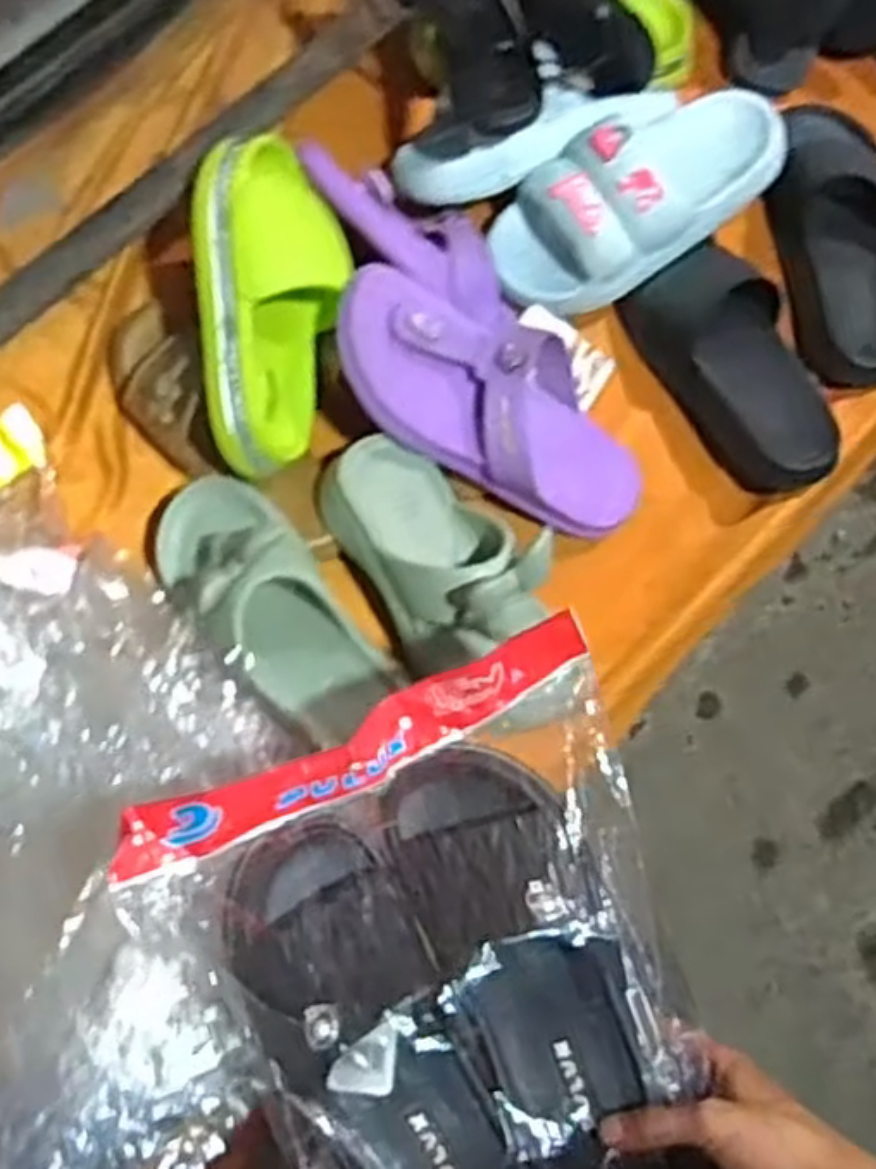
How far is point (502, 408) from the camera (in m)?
0.790
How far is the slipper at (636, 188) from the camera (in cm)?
86.6
